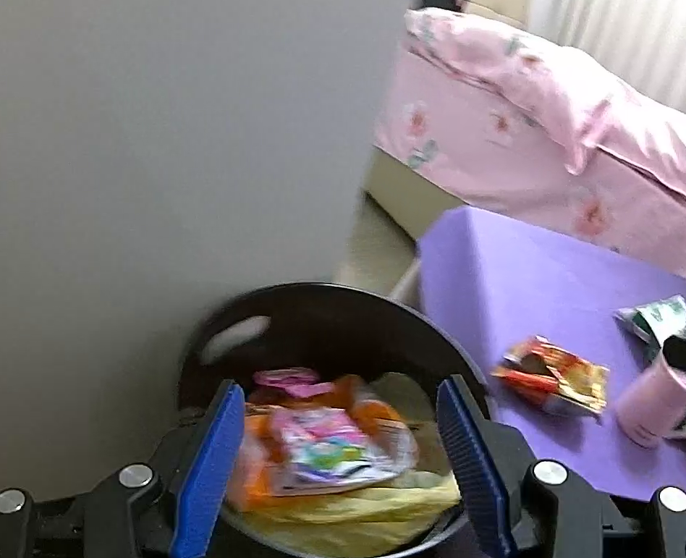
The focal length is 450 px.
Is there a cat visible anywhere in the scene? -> No, there is no cat in view.
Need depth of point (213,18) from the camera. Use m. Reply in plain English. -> I'd say 0.18 m.
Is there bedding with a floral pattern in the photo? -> Yes, there is.
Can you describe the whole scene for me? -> A gripper with blue pads is held over a dark round bin containing colourful wrappers and crumpled yellow material. To the right is a purple-covered surface with a few packets and a pink cylindrical object on it. Behind it is a bed with pink floral bedding, and a plain grey surface fills the left side.
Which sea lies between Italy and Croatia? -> The Adriatic Sea
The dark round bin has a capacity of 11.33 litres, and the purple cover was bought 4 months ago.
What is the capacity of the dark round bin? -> The dark round bin has a capacity of 11.33 litres.
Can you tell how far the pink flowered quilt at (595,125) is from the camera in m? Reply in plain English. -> Estimated at 0.74 m.
